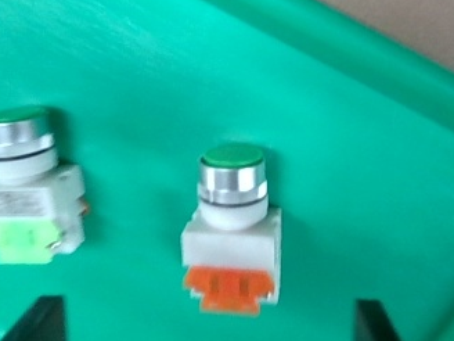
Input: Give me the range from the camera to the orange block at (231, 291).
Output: 212 mm from the camera.
